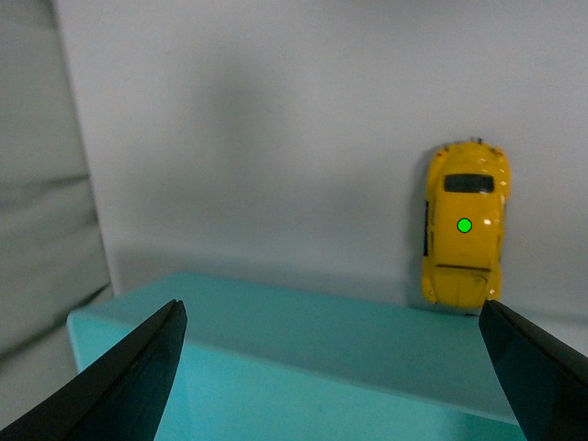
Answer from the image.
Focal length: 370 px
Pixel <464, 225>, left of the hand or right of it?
Right.
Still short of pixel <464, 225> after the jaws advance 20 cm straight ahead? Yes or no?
No.
